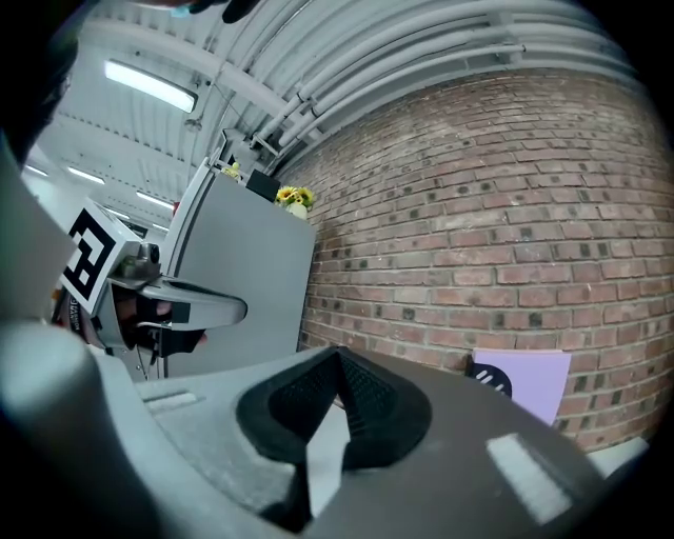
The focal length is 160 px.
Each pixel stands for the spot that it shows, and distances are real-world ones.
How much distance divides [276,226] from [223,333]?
0.427 metres

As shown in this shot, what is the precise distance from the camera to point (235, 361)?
0.442m

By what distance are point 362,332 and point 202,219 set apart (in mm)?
650

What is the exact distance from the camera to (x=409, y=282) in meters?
0.491

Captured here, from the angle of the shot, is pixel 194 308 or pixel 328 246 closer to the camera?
pixel 194 308

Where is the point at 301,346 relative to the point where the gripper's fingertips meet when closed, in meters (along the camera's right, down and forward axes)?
(-0.169, 0.341, 0.621)

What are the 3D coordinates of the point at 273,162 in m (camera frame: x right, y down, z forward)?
(-0.697, -1.138, 1.478)

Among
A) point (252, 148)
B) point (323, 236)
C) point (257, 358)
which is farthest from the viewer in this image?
point (252, 148)

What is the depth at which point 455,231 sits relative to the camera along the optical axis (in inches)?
16.88

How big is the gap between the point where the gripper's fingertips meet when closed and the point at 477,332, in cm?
45.6

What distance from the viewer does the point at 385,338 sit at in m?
0.489

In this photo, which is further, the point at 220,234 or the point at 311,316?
the point at 311,316

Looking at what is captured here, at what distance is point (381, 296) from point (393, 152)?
71.1 centimetres

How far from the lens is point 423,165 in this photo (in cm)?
55.1

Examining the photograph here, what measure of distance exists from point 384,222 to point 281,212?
0.422 m

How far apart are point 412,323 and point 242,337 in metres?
0.561

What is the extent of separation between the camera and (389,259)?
0.560 metres

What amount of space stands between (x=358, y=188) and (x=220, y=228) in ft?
2.119

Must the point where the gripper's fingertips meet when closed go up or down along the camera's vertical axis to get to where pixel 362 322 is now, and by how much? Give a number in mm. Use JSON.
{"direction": "down", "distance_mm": 151}

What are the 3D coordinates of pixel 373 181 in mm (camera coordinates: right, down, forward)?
(175, -418, 712)

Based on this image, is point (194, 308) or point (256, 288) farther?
point (256, 288)

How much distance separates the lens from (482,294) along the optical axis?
0.342m

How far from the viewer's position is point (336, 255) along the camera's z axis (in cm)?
73.8

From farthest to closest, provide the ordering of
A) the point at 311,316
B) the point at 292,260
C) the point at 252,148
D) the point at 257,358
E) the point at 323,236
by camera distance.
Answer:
the point at 252,148 > the point at 323,236 > the point at 311,316 > the point at 292,260 > the point at 257,358

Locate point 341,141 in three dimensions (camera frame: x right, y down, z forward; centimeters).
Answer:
(3.3, -96.3, 103.3)

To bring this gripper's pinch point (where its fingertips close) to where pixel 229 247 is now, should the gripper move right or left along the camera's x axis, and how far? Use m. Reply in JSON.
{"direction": "left", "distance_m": 0.344}

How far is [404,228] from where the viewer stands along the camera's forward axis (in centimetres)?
54.9
